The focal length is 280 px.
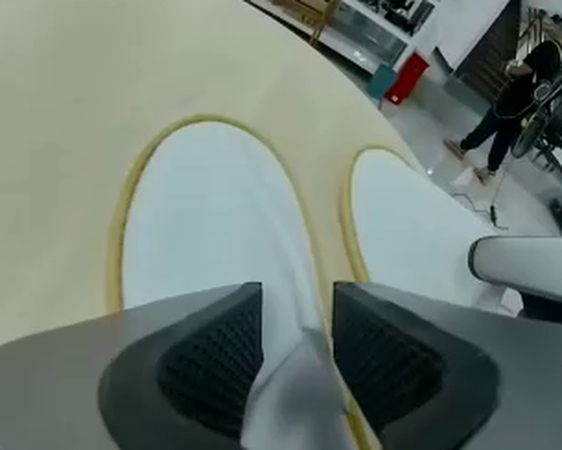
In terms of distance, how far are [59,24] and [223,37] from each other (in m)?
0.176

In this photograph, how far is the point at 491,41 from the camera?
388.2 cm

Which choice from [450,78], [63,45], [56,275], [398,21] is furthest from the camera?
[450,78]

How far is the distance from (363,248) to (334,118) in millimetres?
147

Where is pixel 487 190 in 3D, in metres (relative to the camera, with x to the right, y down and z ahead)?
(1.840, -0.216, 2.143)

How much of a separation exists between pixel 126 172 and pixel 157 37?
173 mm

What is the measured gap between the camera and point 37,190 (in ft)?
0.386

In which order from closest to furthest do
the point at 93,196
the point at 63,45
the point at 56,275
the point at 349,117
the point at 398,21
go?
the point at 56,275 → the point at 93,196 → the point at 63,45 → the point at 349,117 → the point at 398,21

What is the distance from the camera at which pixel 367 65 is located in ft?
7.534

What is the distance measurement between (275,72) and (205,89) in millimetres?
98

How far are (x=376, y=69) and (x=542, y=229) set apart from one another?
2359mm

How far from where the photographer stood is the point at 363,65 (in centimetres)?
230.0

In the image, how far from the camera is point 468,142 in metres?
2.266

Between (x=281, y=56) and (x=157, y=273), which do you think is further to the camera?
(x=281, y=56)

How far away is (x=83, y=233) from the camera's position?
12.1 cm

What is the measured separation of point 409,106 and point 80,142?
2981mm

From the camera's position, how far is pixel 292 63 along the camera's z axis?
299 mm

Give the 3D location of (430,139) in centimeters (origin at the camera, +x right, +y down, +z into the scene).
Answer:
(135.7, -72.4, 223.7)

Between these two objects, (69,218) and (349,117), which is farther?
(349,117)

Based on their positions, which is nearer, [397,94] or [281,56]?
[281,56]

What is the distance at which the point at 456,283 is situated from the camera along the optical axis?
0.159m

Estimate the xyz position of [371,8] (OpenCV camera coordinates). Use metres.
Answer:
(0.854, -1.993, 2.010)

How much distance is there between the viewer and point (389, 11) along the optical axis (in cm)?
202.4
